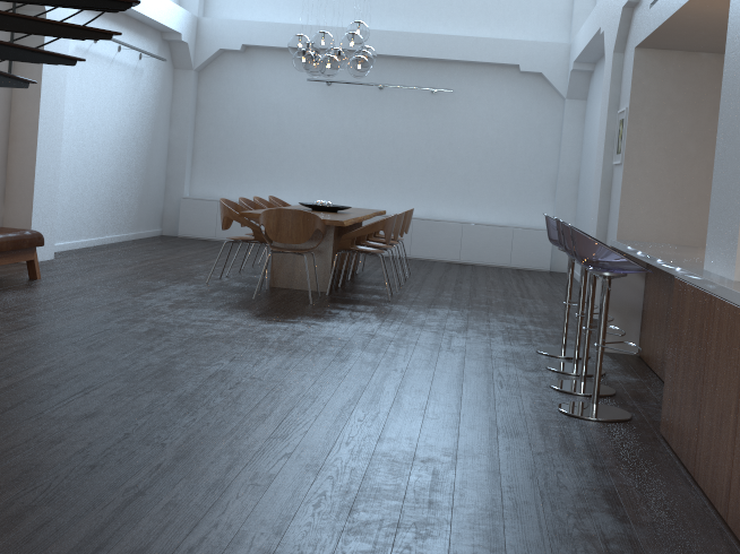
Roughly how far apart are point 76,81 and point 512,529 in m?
9.48

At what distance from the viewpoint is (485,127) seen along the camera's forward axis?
14997mm

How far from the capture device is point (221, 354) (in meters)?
6.27

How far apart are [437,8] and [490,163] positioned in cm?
247

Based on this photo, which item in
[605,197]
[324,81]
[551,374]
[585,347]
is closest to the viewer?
[585,347]

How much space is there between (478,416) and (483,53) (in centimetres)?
1029

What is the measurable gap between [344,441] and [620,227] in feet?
16.7

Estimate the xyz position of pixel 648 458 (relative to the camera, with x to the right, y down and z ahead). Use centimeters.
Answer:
(128, 83, 465)

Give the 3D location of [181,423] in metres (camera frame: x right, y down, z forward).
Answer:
(-0.85, 0.66, 4.57)

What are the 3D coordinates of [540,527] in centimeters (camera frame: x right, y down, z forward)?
(60, 88, 359)

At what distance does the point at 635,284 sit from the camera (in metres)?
7.58

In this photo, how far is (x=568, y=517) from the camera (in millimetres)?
3729

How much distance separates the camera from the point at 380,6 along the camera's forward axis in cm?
1499

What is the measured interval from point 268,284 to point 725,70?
19.9 ft

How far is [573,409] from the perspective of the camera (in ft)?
18.0

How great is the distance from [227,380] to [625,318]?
11.2 ft

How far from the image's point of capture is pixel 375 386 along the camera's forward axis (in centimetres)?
572

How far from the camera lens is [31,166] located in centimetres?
1011

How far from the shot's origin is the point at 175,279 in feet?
32.4

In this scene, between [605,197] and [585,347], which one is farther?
[605,197]

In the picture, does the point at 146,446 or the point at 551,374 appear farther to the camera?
the point at 551,374

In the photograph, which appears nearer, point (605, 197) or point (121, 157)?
point (605, 197)

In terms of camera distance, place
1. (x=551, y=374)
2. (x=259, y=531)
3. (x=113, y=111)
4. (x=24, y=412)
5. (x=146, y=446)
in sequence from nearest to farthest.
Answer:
(x=259, y=531)
(x=146, y=446)
(x=24, y=412)
(x=551, y=374)
(x=113, y=111)
